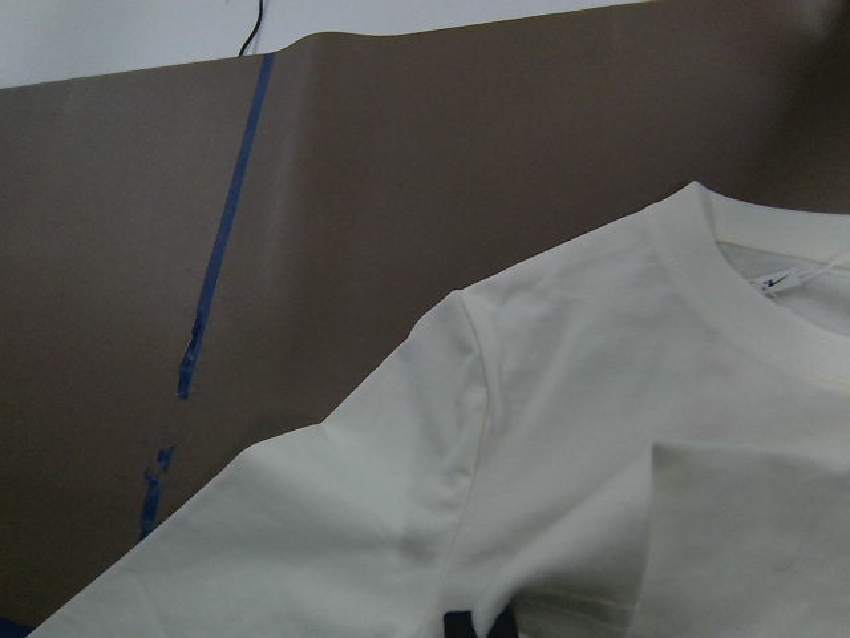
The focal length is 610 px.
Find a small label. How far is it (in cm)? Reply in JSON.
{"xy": [784, 279], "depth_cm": 28.1}
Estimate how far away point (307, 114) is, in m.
0.412
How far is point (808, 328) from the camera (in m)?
0.270
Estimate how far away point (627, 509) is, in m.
0.225
